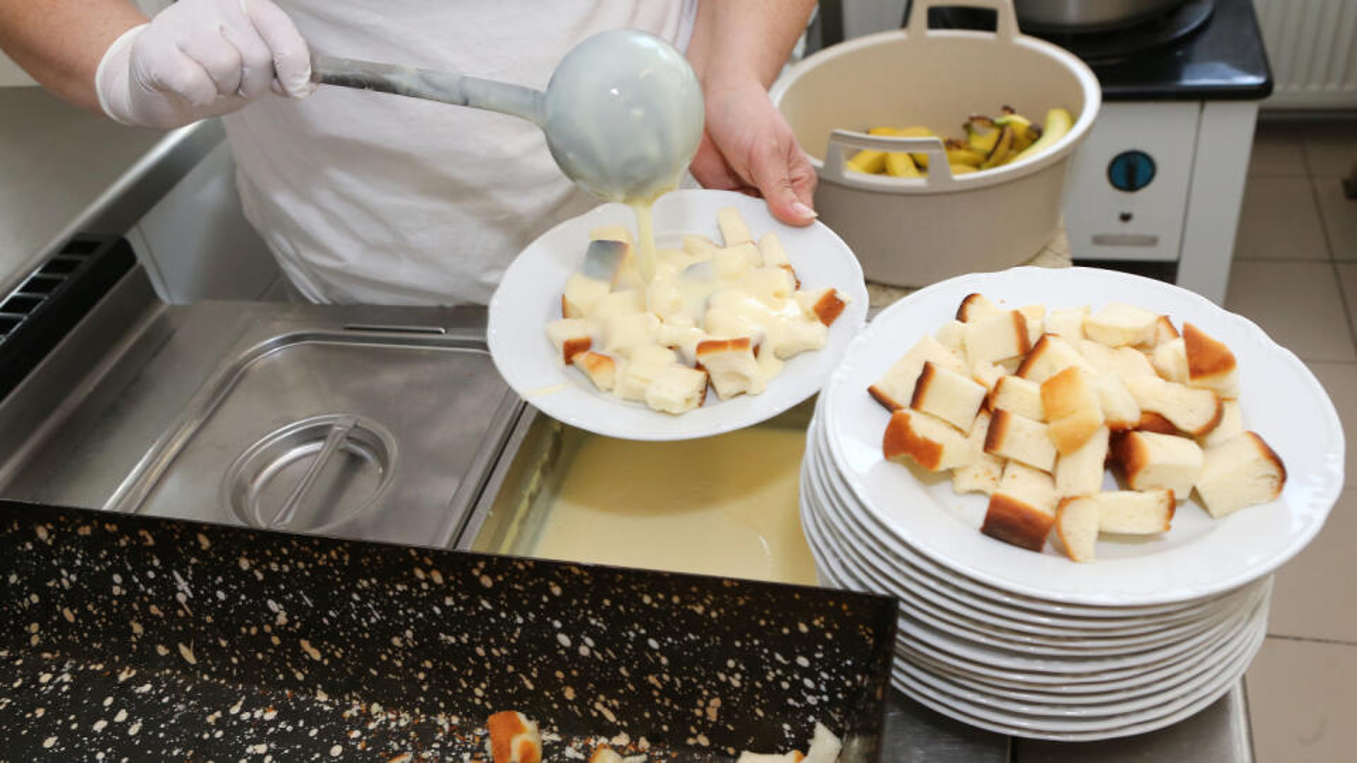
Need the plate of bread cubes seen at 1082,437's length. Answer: Based on the photo, the length of the plate of bread cubes seen at 1082,437 is estimated at 24.1 cm.
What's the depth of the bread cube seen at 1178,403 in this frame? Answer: The bread cube seen at 1178,403 lies at roughly 70.6 cm from the camera.
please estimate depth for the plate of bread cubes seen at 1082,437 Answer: The estimated depth of the plate of bread cubes seen at 1082,437 from the camera is 68.8 cm.
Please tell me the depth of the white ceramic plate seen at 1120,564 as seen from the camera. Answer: The estimated depth of the white ceramic plate seen at 1120,564 from the camera is 65.6 cm.
